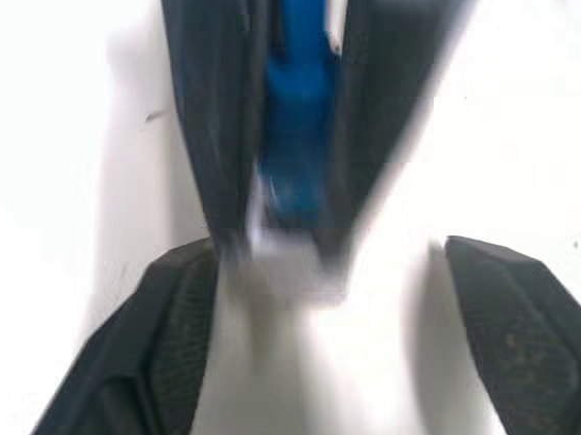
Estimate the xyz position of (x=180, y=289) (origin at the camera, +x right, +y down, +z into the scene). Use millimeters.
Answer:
(-20, 13, 75)

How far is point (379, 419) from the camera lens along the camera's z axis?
8.9 cm

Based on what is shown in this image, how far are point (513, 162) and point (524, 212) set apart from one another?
0.015m

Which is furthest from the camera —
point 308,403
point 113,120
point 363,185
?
point 113,120

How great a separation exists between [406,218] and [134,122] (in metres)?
0.079

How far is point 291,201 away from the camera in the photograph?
0.071m

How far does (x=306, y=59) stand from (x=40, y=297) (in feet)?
0.272

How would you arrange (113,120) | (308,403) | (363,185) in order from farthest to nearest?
(113,120) > (308,403) > (363,185)

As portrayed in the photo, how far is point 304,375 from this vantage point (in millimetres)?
91

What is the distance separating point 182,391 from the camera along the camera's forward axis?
7.4cm

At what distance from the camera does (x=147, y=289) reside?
0.076 metres

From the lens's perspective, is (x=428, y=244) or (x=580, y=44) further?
(x=580, y=44)

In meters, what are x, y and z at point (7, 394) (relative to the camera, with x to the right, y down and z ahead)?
(-0.061, 0.038, 0.088)

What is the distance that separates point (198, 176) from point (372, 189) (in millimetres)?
26

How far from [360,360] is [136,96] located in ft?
0.309

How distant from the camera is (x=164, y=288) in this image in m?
0.075

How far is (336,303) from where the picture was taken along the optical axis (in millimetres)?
97

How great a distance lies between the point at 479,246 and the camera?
0.090m

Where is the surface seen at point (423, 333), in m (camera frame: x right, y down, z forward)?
(0.032, 0.028, 0.095)

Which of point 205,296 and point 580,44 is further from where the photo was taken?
point 580,44

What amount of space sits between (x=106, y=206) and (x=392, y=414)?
0.281 feet

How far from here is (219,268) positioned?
0.322ft

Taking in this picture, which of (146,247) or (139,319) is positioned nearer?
(139,319)
